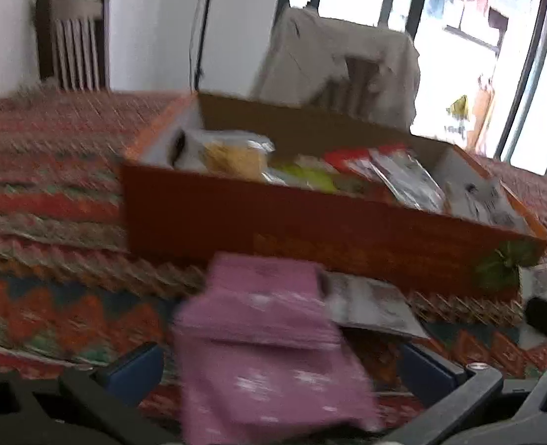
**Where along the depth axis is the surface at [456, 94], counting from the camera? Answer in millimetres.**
3444 millimetres.

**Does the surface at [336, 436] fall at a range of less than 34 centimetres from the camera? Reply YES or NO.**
YES.

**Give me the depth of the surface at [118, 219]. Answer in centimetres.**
28.6 centimetres.

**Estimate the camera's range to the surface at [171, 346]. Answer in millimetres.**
190 millimetres.

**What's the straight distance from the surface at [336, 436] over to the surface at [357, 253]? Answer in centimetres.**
12.6 centimetres.

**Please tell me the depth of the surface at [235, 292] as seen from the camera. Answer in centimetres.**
18.3 centimetres.

